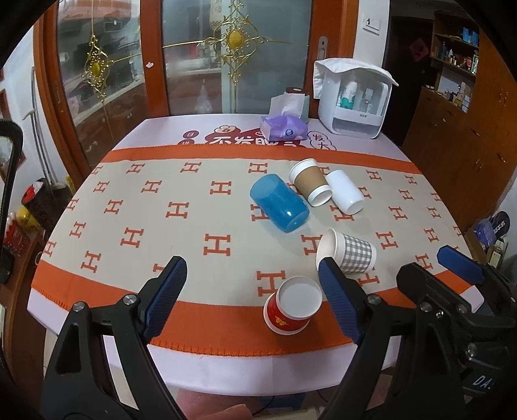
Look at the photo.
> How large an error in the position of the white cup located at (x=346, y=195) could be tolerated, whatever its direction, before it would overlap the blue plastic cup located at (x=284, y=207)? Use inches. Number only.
3
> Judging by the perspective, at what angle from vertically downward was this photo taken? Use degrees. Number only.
43
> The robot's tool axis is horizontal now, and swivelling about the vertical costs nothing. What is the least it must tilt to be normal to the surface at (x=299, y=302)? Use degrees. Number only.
88
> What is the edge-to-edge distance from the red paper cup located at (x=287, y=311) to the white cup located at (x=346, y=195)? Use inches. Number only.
8
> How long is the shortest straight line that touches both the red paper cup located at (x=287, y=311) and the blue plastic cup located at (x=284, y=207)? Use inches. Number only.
5
